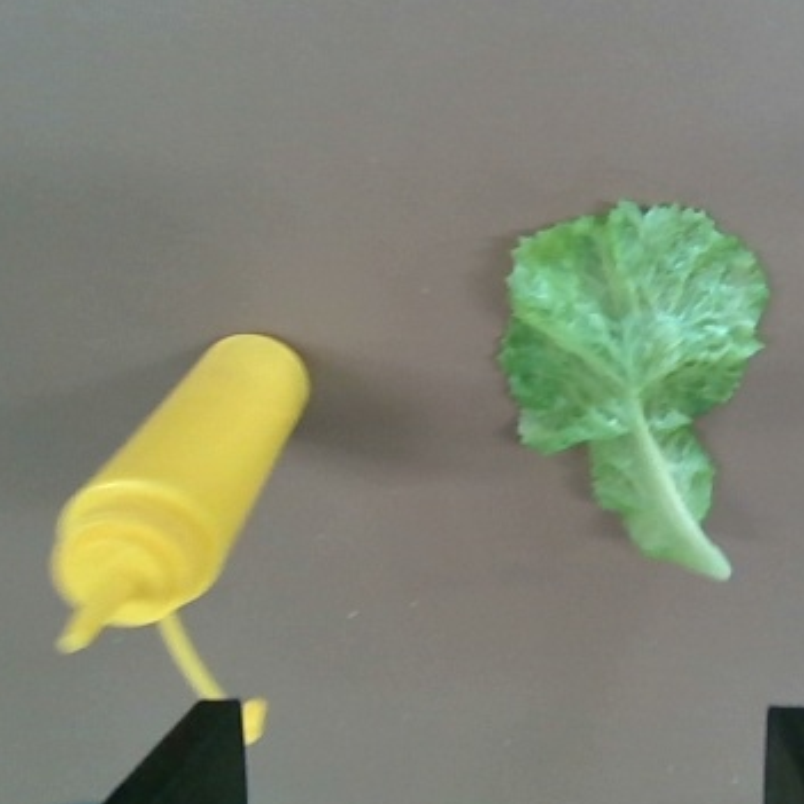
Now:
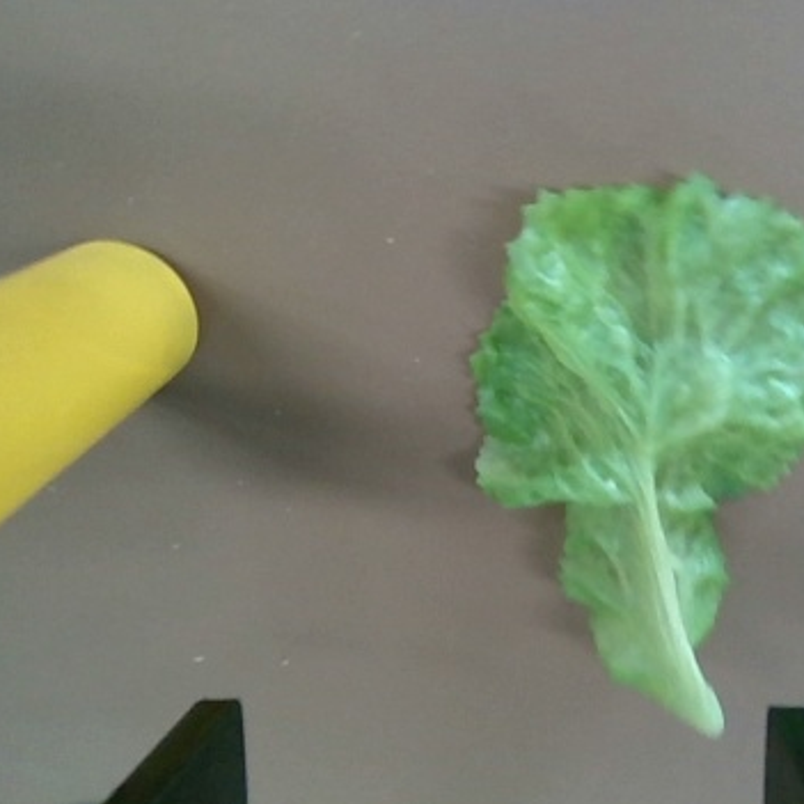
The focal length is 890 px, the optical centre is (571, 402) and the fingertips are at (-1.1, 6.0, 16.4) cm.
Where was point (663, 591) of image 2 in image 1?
[666, 488]
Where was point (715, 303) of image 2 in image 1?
[656, 282]
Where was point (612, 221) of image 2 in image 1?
[573, 242]
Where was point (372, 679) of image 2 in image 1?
[478, 601]
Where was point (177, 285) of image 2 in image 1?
[290, 354]
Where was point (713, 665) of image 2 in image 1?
[715, 533]
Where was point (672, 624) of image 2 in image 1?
[677, 508]
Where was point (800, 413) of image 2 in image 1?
[731, 344]
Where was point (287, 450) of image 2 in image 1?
[384, 451]
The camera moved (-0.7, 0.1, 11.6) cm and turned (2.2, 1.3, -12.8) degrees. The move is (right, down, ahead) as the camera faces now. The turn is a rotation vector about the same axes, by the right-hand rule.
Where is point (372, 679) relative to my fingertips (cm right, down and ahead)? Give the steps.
Match in image 1: (478, 601)
Lens distortion: small
Without the rotation = (478, 601) rotated by (-2.2, -1.3, 12.8) degrees = (411, 609)
Disparity in y = 609 - 679 = -70 px
Pixels from centre = 609 - 402 = 207 px
Depth = (focal length * move down - pixels from centre * move ahead) / disparity = (890 * 0.1 - 207 * 11.6) / (-70) = (89 - 2401.2) / (-70) = -2312.2 / (-70) = 33.0 cm
Right of the camera = (x - centre x) * depth / focal length = (372 - 571) * 33.0 / 890 = -7.4 cm
Down from the camera = (y - centre y) * depth / focal length = (679 - 402) * 33.0 / 890 = 10.3 cm
Offset = (right, down, depth) - fingertips = (-7.4, 10.3, 33.0) - (-1.1, 6.0, 16.4) = (-6.3, 4.3, 16.6) cm
Would the fingertips close on that exact spot? no
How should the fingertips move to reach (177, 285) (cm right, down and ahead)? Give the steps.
Match in image 1: (290, 354)
Lens distortion: small
Without the rotation = (290, 354) rotated by (-2.2, -1.3, 12.8) degrees = (283, 324)
Disparity in x = 283 - 177 = 106 px
Pixels from centre = 283 - 571 = -288 px
Depth = (focal length * move right - pixels from centre * move ahead) / disparity = (890 * (-0.7) - (-288) * 11.6) / 106 = (-623 - (-3340.8)) / 106 = 2717.8 / 106 = 25.6 cm
Right of the camera = (x - centre x) * depth / focal length = (177 - 571) * 25.6 / 890 = -11.3 cm
Down from the camera = (y - centre y) * depth / focal length = (285 - 402) * 25.6 / 890 = -3.4 cm
Offset = (right, down, depth) - fingertips = (-11.3, -3.4, 25.6) - (-1.1, 6.0, 16.4) = (-10.2, -9.4, 9.2) cm
Would the fingertips close on that exact spot? no
